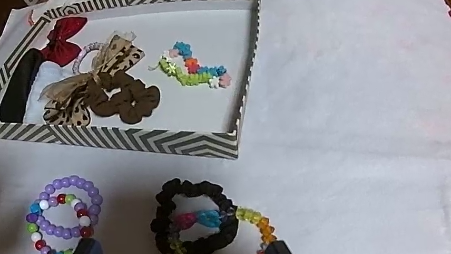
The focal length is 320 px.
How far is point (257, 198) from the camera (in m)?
0.243
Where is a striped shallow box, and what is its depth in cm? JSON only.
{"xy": [219, 145], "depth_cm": 24.9}
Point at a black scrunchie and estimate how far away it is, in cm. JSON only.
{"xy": [198, 247], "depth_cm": 22.5}
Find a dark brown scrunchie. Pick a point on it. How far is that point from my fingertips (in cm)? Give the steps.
Where the fingertips would meet: at (182, 251), depth ≈ 12.9 cm
Dark brown scrunchie: at (134, 102), depth ≈ 30.9 cm
Ahead = object depth − fingertip depth = 30.9 − 12.9 = 18.0 cm
Right of the fingertips ≈ -4.5 cm
Down from the fingertips ≈ -9.4 cm
Total distance = √(ahead² + right² + down²) = √(18.0² + (-4.5)² + (-9.4)²) = 20.8 cm
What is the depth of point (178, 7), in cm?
39.0
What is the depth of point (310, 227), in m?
0.220
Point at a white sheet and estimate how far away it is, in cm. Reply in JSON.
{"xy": [383, 157], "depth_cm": 23.3}
